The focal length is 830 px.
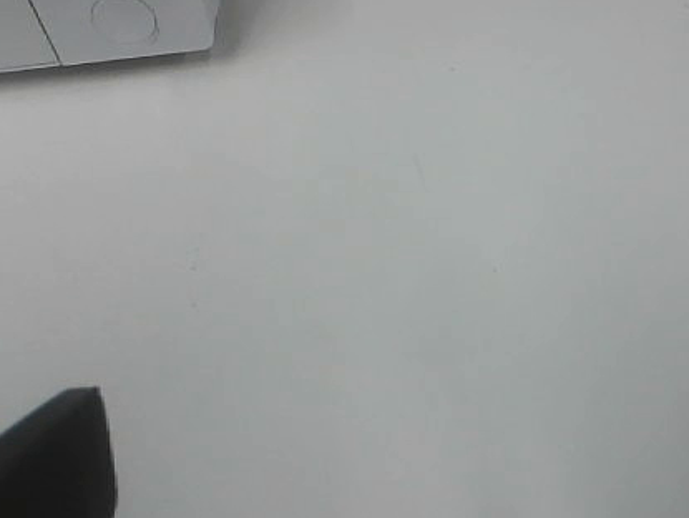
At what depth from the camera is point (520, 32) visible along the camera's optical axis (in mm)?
516

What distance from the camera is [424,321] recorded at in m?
0.40

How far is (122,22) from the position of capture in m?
0.48

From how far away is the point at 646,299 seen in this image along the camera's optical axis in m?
0.40

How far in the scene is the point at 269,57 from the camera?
522 mm

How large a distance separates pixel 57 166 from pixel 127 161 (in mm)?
39

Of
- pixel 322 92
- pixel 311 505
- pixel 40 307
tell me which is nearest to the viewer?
pixel 311 505

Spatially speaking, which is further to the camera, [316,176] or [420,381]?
[316,176]

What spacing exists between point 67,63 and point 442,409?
1.008ft

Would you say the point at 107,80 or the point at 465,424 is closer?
the point at 465,424

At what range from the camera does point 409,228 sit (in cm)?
43.6

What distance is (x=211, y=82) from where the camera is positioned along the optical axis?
0.51 meters

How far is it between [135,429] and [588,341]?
212mm

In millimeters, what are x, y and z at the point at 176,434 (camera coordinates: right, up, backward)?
(-74, -78, -383)

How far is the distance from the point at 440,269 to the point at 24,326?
8.15 inches

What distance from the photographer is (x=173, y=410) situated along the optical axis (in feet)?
1.28

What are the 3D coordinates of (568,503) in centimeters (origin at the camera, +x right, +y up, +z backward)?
(9.3, -10.2, -34.7)

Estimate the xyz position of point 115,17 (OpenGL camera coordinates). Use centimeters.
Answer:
(-13.0, 13.8, -47.9)

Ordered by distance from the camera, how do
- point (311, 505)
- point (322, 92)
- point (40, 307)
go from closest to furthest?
point (311, 505)
point (40, 307)
point (322, 92)

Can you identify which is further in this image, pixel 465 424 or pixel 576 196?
pixel 576 196

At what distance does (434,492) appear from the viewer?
1.166ft

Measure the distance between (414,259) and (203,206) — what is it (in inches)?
4.75

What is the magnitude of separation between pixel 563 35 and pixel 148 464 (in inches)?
13.67
